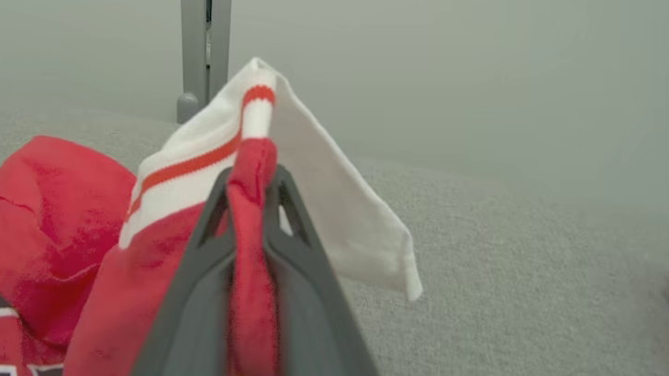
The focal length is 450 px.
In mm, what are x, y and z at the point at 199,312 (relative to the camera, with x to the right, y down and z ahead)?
(-20, 19, 68)

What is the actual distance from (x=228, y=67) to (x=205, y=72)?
0.139 ft

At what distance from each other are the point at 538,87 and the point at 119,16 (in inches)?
24.61

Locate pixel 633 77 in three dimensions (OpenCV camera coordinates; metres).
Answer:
(0.389, -0.149, 0.673)

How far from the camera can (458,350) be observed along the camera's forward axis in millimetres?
257

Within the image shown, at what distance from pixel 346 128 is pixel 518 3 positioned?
0.284 meters

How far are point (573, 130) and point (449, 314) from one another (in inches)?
21.41

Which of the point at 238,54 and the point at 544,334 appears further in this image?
the point at 238,54

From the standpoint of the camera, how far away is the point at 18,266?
0.164m

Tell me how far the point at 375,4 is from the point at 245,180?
590mm

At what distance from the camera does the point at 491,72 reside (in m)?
0.675

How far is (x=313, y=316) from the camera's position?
0.069 metres

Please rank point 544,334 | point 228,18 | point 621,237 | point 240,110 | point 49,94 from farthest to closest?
point 49,94, point 228,18, point 621,237, point 544,334, point 240,110

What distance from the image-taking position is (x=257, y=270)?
0.263ft

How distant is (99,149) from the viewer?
0.335 meters

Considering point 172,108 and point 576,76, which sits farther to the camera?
point 172,108

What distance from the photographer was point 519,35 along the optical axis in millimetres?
643

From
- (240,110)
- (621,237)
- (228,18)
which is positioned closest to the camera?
(240,110)

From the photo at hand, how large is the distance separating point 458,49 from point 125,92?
529 millimetres

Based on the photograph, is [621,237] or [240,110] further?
[621,237]

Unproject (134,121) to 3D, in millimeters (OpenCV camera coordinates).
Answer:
(-184, -60, 393)

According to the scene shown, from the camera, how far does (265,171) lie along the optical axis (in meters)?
0.097

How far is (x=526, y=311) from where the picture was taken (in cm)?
29.1
